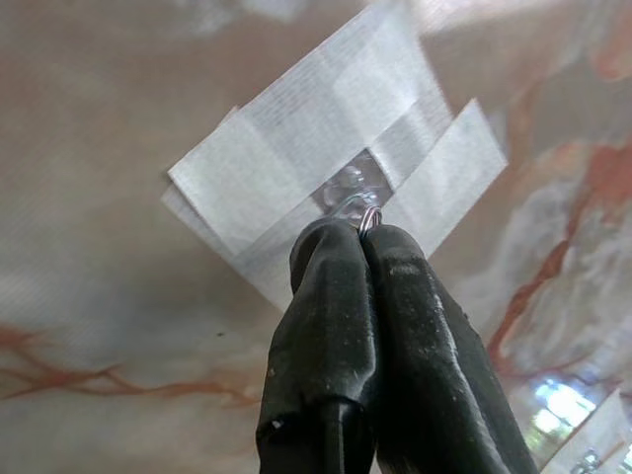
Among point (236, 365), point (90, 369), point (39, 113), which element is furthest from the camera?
point (236, 365)

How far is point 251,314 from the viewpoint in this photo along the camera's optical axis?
0.438 ft

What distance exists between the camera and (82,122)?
96 mm

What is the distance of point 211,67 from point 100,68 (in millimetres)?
26

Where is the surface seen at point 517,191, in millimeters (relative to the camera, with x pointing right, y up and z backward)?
(86, 16, -170)

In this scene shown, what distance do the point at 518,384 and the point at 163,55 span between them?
0.807 ft

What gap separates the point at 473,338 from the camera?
2.48 inches

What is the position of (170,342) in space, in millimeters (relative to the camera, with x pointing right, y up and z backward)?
(-46, -36, -125)

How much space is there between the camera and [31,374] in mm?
111

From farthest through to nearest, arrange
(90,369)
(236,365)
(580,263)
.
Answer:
(580,263)
(236,365)
(90,369)

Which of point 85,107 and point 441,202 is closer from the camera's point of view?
point 85,107

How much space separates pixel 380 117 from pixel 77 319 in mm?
109

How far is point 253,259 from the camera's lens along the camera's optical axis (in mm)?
127

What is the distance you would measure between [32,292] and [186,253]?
0.039 m

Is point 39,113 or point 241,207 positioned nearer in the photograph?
point 39,113

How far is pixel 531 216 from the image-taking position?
0.180 meters

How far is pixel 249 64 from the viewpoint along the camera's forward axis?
107 mm

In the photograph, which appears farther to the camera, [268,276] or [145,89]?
[268,276]

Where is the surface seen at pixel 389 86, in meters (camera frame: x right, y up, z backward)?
(0.024, 0.045, -0.127)

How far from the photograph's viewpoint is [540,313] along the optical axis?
0.702 ft

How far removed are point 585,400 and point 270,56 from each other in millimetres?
316

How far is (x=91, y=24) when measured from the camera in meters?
0.090

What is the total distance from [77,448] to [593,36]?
0.775 ft
